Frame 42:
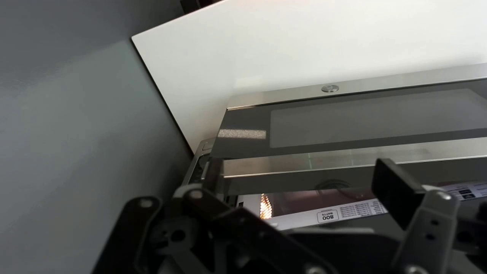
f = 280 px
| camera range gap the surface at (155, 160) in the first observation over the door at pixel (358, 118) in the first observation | 14.8 centimeters |
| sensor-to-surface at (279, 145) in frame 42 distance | 39.5 centimeters |
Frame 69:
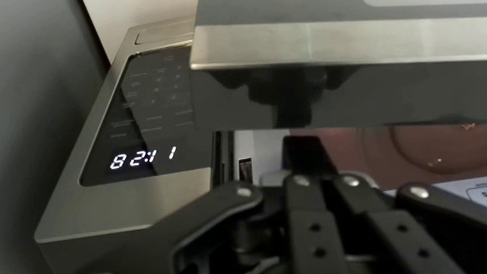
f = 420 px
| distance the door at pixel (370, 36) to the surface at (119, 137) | 17.6 centimeters |
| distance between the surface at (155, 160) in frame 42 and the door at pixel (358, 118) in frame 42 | 38.9 centimeters |
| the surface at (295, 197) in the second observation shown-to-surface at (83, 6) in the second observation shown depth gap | 33.8 centimeters |
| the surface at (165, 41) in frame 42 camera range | 56.3 centimeters |
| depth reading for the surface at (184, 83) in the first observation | 60.7 centimeters |
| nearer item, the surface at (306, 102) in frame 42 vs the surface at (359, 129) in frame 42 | the surface at (359, 129) in frame 42 |
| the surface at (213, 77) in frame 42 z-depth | 59.3 centimeters |
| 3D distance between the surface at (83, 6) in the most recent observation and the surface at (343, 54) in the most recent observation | 38.6 centimeters |
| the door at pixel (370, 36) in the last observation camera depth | 17.4 centimeters |
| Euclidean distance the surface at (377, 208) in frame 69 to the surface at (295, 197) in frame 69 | 2.2 centimeters |
